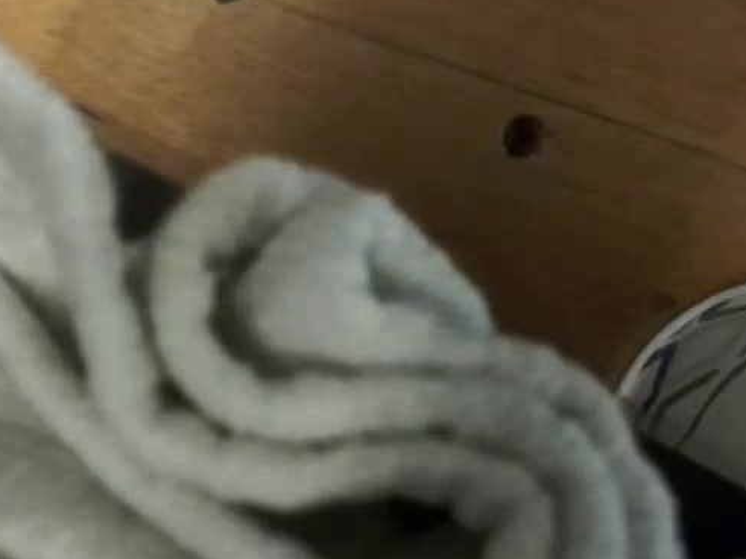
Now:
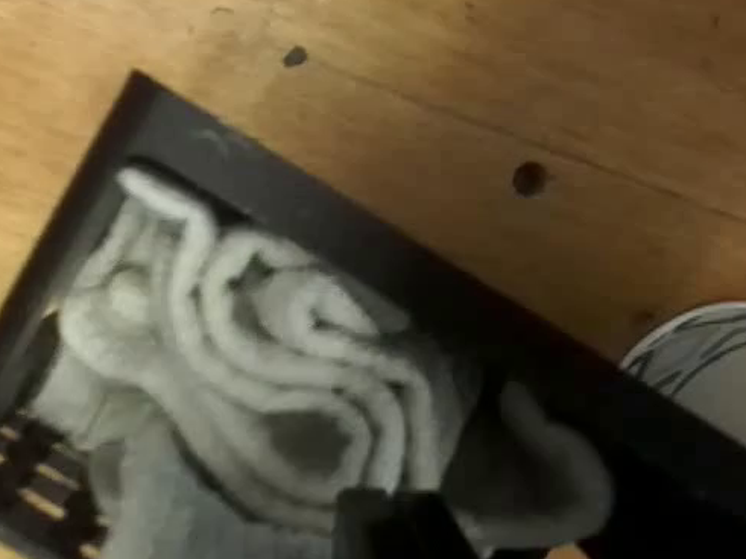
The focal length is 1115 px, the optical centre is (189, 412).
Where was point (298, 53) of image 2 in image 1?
out of view
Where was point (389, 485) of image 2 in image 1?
moved
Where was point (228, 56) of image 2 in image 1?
out of view
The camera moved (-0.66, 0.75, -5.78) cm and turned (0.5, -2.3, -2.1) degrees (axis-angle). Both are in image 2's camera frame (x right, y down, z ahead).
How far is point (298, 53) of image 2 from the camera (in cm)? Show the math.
In image 1: out of view, so can't triangulate
Estimated depth ≈ 29.0 cm
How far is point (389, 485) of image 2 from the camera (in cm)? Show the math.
In image 1: it moved, so can't triangulate
Estimated depth ≈ 18.2 cm
